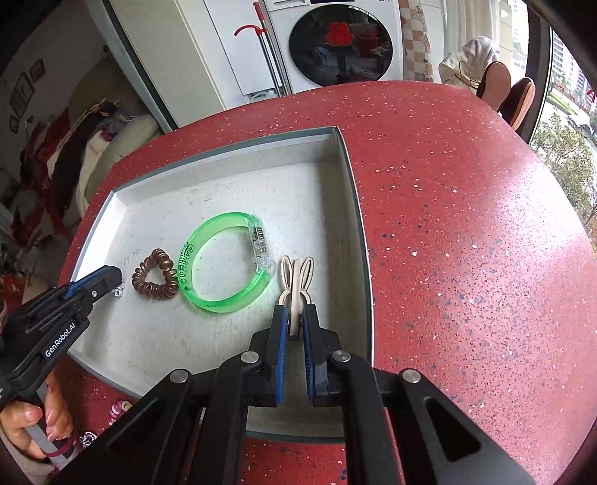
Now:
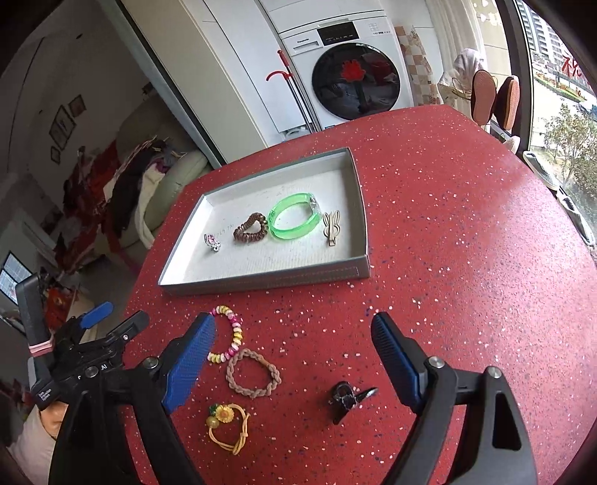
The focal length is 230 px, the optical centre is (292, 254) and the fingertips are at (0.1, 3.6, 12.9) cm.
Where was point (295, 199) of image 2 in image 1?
[229, 221]
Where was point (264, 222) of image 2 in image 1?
[171, 272]
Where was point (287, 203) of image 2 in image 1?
[216, 227]
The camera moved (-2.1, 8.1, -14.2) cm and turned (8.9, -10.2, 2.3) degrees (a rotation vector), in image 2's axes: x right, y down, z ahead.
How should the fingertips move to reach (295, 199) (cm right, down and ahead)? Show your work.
In image 1: (229, 221)
Lens distortion: small
Corrected for the turn = (229, 221) rotated by (-8.9, 10.2, -2.3) degrees = (271, 259)
Shift in y = 259 - 199 = 60 px
Pixels from centre = 259 - 254 = 5 px
Depth = (focal length * move down - pixels from centre * move ahead) / shift = (230 * 8.1 - 5 * (-14.2)) / 60 = (1863 - (-71)) / 60 = 1934 / 60 = 32.2 cm
Right of the camera ≈ 0.5 cm
Down from the camera ≈ -7.9 cm
From the fingertips = (right, down, depth) - fingertips = (0.5, -7.9, 32.2) - (0.1, 3.6, 12.9) = (0.4, -11.5, 19.3) cm
Would closing now pinch that exact spot? no
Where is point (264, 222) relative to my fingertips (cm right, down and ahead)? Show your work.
In image 1: (171, 272)
Lens distortion: noticeable, but triangulation still works here
Corrected for the turn = (171, 272) rotated by (-8.9, 10.2, -2.3) degrees = (218, 310)
Shift in y = 310 - 222 = 88 px
Pixels from centre = 310 - 254 = 56 px
Depth = (focal length * move down - pixels from centre * move ahead) / shift = (230 * 8.1 - 56 * (-14.2)) / 88 = (1863 - (-795.2)) / 88 = 2658.2 / 88 = 30.2 cm
Right of the camera = (x - centre x) * depth / focal length = (264 - 292) * 30.2 / 230 = -3.7 cm
Down from the camera = (y - centre y) * depth / focal length = (222 - 254) * 30.2 / 230 = -4.2 cm
From the fingertips = (right, down, depth) - fingertips = (-3.7, -4.2, 30.2) - (0.1, 3.6, 12.9) = (-3.8, -7.8, 17.3) cm
Would closing now pinch that exact spot? no
